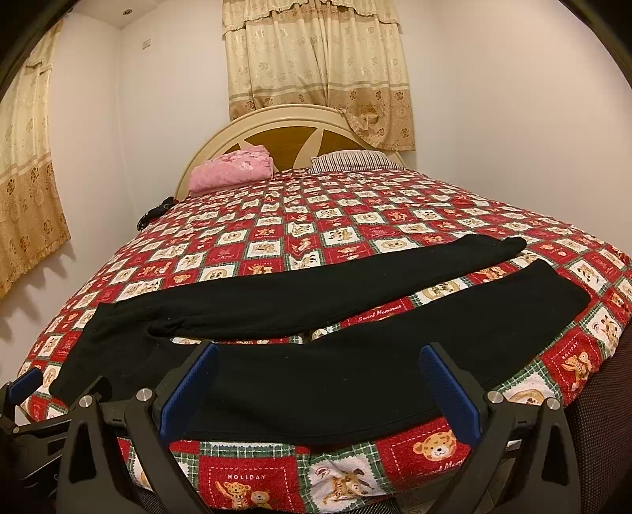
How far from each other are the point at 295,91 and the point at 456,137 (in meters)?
1.453

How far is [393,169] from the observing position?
4.680 ft

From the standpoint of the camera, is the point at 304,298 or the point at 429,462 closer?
the point at 429,462

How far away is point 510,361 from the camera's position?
0.179 metres

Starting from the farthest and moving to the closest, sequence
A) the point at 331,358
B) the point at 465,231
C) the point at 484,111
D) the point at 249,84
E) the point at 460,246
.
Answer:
the point at 249,84 > the point at 484,111 > the point at 465,231 > the point at 460,246 > the point at 331,358

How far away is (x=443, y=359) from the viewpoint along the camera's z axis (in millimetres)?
88

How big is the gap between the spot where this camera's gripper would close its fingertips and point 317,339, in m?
0.155

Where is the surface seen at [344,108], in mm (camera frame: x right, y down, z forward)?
(205, -1291, 1600)

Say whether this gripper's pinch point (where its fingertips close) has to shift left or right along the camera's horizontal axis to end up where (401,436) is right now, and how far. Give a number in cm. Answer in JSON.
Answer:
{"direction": "right", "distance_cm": 7.0}

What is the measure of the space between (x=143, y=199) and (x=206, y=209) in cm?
132.7

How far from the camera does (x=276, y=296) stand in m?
0.366

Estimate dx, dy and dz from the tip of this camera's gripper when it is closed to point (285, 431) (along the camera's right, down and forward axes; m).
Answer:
(-0.031, 0.108, 0.056)

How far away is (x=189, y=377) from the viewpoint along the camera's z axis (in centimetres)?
7.9

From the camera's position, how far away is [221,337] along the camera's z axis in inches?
11.88

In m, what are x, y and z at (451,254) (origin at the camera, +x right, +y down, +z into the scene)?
(0.222, -0.031, 0.363)

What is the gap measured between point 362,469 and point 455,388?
0.151m

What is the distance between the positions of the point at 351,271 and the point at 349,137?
167.4 centimetres

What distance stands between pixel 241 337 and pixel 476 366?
27.9cm

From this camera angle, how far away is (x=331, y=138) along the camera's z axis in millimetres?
1684

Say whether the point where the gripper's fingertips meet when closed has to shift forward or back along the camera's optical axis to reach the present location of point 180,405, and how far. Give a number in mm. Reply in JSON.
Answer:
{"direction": "back", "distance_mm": 62}

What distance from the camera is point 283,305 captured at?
0.345m

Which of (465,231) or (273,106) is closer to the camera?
(465,231)

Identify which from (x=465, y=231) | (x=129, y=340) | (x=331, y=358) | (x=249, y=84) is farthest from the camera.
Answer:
(x=249, y=84)

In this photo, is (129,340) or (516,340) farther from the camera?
(129,340)

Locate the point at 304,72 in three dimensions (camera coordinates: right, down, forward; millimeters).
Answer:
(-113, -1586, 1447)

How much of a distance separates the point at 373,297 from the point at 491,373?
174mm

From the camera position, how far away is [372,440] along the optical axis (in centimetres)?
17.1
